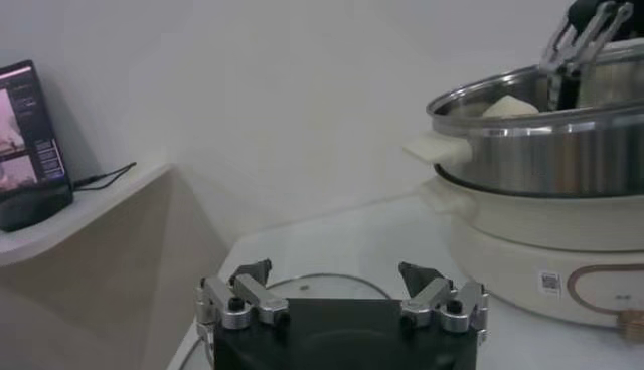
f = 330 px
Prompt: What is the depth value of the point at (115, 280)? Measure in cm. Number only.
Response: 82.5

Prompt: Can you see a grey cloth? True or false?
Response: false

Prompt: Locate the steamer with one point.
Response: (550, 283)

